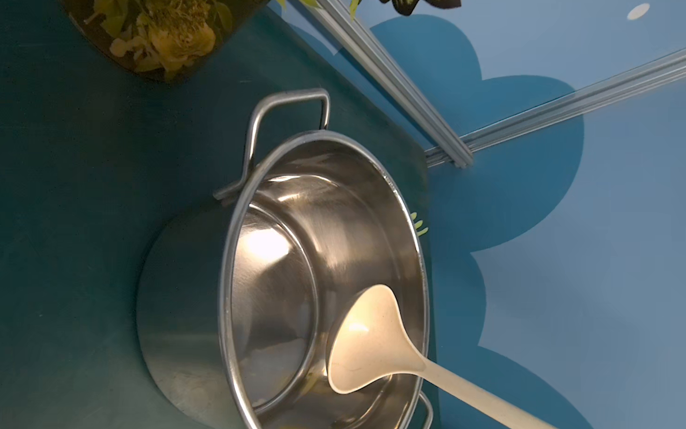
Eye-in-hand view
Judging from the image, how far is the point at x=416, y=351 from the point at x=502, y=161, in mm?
634 mm
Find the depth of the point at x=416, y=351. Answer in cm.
26.4 cm
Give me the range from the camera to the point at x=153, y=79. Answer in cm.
31.4 cm
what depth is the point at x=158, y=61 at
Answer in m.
0.287 m
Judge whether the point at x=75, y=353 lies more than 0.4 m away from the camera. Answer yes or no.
No
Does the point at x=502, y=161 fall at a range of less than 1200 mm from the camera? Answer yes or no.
Yes
